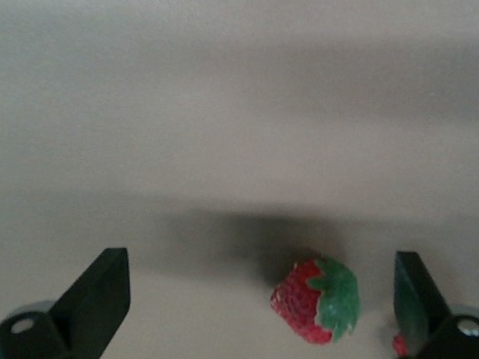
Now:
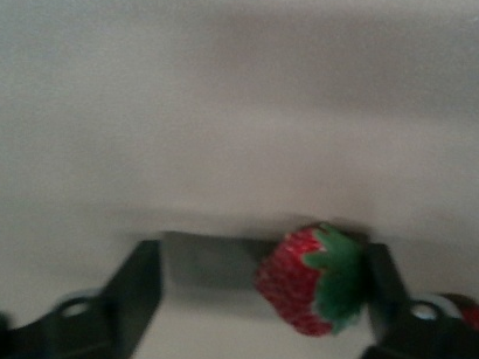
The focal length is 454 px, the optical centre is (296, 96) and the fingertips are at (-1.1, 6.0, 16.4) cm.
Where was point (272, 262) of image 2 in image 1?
[283, 286]
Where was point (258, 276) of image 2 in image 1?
[274, 298]
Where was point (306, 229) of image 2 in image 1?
[310, 259]
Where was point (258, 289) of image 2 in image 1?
[273, 307]
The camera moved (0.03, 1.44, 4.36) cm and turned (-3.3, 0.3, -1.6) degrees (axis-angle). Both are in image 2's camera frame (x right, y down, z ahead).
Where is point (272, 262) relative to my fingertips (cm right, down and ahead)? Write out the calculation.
Match in image 1: (283, 286)
Lens distortion: small
With the camera's turn undone = (283, 286) rotated by (3.3, -0.3, 1.6) degrees = (276, 256)
Parallax in y = 256 − 262 = -6 px, too small to triangulate
Depth ≈ 14.4 cm
Right of the camera = (x − centre x) × depth ÷ focal length = (272 − 296) × 14.4 ÷ 454 = -0.8 cm
Down from the camera = (y − centre y) × depth ÷ focal length = (262 − 96) × 14.4 ÷ 454 = 5.3 cm
From the fingertips = (right, down, depth) − fingertips = (-0.8, 5.3, 14.4) − (-1.1, 6.0, 16.4) = (0.3, -0.7, -2.0) cm
Between the fingers? yes
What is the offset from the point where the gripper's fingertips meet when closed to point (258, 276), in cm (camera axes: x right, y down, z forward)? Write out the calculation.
Match in image 1: (274, 298)
Lens distortion: small
With the camera's turn undone = (274, 298) rotated by (3.3, -0.3, 1.6) degrees = (267, 267)
Parallax in x = 267 − 258 = 9 px, too small to triangulate
Depth ≈ 14.9 cm
Right of the camera = (x − centre x) × depth ÷ focal length = (258 − 296) × 14.9 ÷ 454 = -1.2 cm
Down from the camera = (y − centre y) × depth ÷ focal length = (276 − 96) × 14.9 ÷ 454 = 5.9 cm
From the fingertips = (right, down, depth) − fingertips = (-1.2, 5.9, 14.9) − (-1.1, 6.0, 16.4) = (-0.1, -0.1, -1.5) cm
Between the fingers? yes
